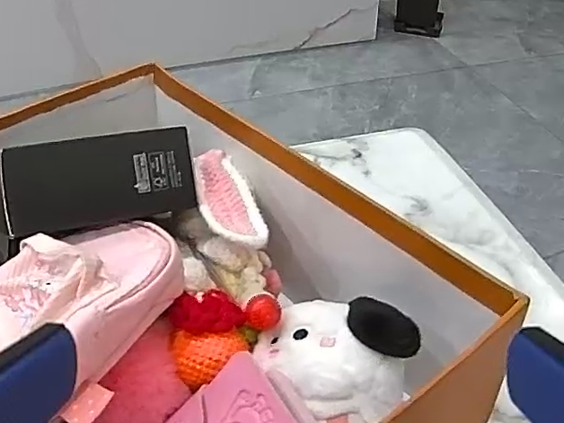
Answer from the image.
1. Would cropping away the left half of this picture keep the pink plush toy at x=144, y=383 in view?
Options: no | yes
no
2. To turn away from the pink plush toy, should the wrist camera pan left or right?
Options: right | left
right
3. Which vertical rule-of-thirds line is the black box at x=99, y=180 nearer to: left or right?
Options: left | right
left
